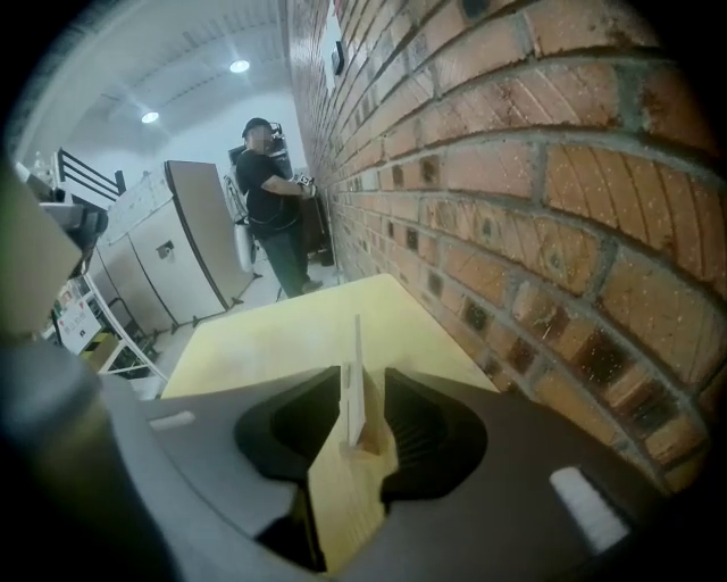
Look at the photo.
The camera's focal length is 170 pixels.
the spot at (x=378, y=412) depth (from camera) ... 0.19 m
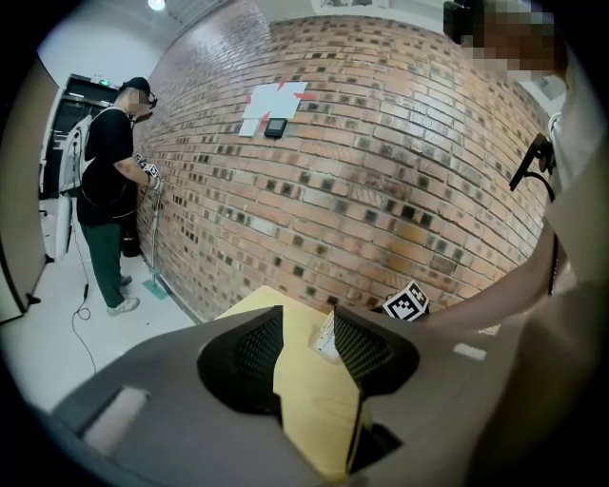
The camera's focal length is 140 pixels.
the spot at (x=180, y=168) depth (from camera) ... 0.75 m
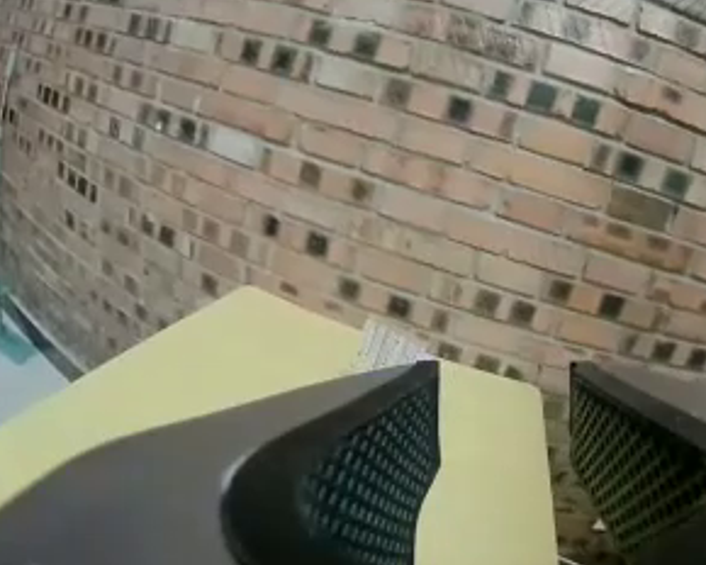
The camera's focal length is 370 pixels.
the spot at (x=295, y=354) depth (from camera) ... 0.65 m
